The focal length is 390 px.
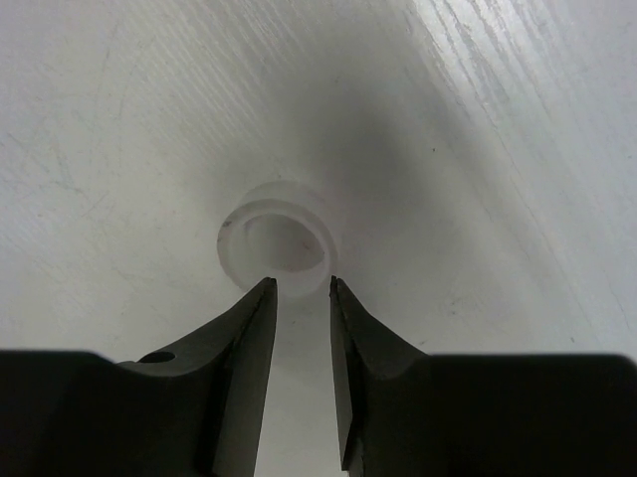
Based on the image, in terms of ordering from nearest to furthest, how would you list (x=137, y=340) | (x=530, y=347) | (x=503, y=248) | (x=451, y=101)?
(x=451, y=101), (x=503, y=248), (x=530, y=347), (x=137, y=340)

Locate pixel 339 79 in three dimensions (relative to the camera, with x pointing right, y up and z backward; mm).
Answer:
(8, 60, -140)

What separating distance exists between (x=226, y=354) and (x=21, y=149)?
0.534 feet

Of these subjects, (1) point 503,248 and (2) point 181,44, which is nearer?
(2) point 181,44

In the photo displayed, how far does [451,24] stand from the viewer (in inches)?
5.00

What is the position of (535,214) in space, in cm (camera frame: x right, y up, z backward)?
(8.7, 1.2, -15.5)

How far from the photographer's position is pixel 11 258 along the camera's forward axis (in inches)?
8.15

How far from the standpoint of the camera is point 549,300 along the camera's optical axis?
17.3 centimetres

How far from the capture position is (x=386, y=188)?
0.520 ft

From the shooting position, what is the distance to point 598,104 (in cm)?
13.2

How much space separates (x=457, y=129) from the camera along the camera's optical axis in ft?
0.470

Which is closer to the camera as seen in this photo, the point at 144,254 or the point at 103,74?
the point at 103,74

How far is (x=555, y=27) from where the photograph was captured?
12.3cm

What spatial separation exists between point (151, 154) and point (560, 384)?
0.169 meters

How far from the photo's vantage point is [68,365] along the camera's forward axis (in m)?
0.033

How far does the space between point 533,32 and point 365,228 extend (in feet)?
0.297

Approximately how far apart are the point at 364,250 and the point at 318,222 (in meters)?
0.025

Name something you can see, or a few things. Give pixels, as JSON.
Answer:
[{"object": "white ring", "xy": [279, 192]}]
